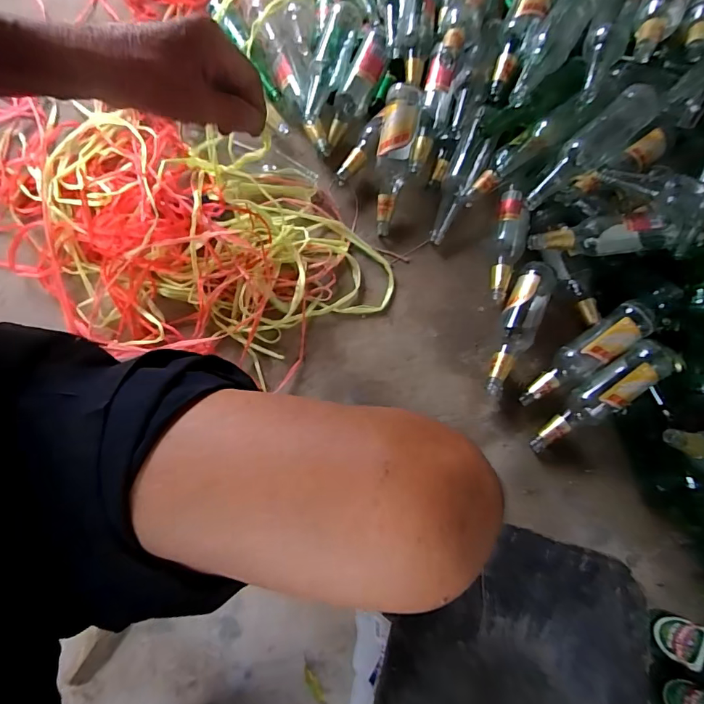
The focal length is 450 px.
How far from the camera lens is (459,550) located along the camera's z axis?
0.236m

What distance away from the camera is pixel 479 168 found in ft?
2.861

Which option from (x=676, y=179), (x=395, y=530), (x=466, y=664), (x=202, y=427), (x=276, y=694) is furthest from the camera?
(x=676, y=179)

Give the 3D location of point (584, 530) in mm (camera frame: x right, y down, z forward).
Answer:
(393, 302, 755)

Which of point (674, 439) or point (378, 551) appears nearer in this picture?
point (378, 551)

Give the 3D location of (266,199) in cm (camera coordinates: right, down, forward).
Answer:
(-16.0, -28.6, 83.7)

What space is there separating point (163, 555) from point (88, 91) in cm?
32.7

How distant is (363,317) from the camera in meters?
0.823

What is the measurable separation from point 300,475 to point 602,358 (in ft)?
2.361

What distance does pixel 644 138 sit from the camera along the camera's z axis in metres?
0.813

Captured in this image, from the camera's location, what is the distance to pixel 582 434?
2.717 feet

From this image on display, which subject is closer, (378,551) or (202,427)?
(378,551)

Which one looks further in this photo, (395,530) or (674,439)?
(674,439)

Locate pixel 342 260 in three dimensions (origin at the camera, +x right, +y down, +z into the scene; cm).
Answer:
(-1.8, -17.3, 84.1)

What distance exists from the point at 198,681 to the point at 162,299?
0.589 m

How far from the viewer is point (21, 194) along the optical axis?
804 millimetres

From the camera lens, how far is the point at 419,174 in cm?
89.9

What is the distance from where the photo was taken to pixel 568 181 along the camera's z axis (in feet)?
2.590

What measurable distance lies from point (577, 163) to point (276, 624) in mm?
897

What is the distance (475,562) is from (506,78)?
0.869 meters

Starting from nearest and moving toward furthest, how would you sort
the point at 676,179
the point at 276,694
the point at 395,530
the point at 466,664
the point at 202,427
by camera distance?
the point at 395,530 → the point at 202,427 → the point at 466,664 → the point at 276,694 → the point at 676,179

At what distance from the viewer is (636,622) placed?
54.3cm

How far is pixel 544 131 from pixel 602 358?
0.416 meters
